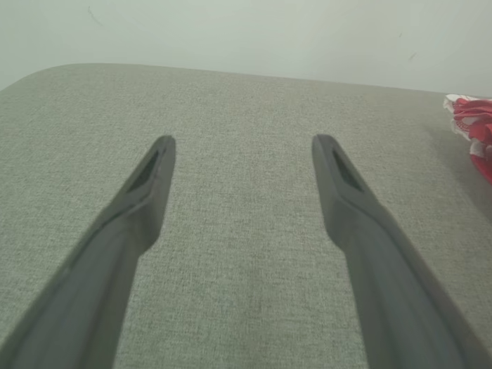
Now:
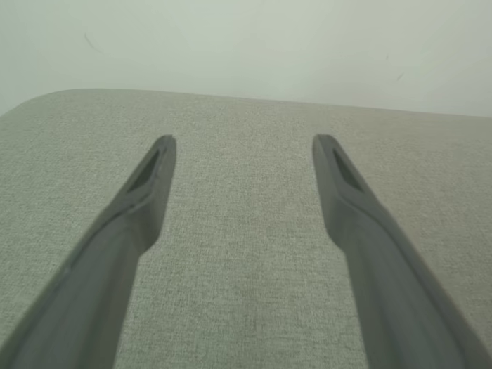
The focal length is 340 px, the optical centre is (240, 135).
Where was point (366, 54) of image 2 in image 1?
[380, 31]
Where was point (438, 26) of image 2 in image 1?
[457, 1]
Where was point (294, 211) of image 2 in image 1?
[303, 190]
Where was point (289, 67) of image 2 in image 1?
[299, 44]
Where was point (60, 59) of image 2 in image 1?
[64, 33]
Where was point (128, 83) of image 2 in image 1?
[133, 59]
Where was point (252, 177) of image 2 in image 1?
[259, 154]
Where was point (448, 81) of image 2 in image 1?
[465, 60]
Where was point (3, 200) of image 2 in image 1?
[2, 174]
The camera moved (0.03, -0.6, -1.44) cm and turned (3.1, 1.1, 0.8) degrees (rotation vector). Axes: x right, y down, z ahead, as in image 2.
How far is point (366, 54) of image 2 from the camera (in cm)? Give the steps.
In image 1: (380, 31)
Lens distortion: small
With the camera's turn undone = (380, 31) rotated by (-3.1, -1.1, -0.8) degrees = (369, 50)
Parallax in y = 50 - 54 = -4 px, too small to triangulate
Depth ≈ 63.3 cm
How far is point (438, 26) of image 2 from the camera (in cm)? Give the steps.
In image 1: (457, 1)
Lens distortion: small
With the camera's turn undone = (457, 1) rotated by (-3.1, -1.1, -0.8) degrees = (442, 20)
Parallax in y = 20 - 26 = -6 px, too small to triangulate
Depth ≈ 60.4 cm
